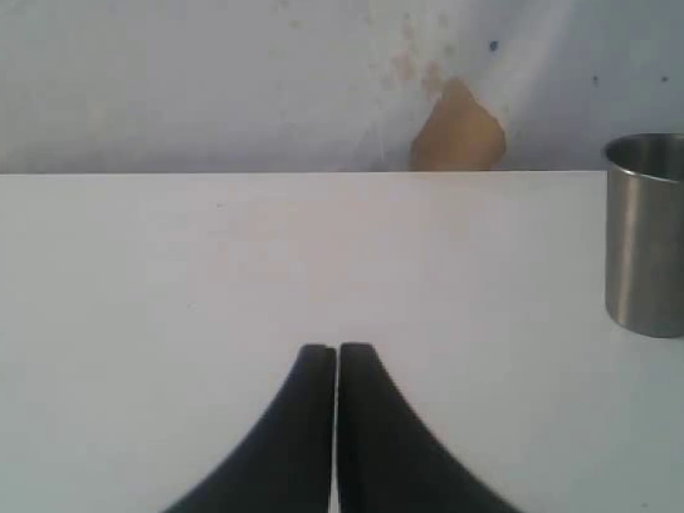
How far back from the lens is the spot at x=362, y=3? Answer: 66.2 cm.
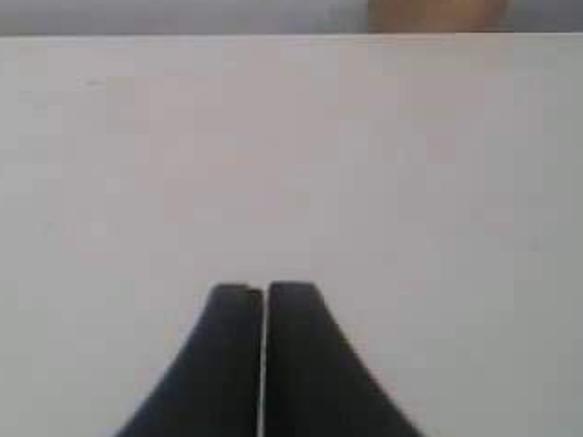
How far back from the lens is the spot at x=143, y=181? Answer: 52.8 cm.
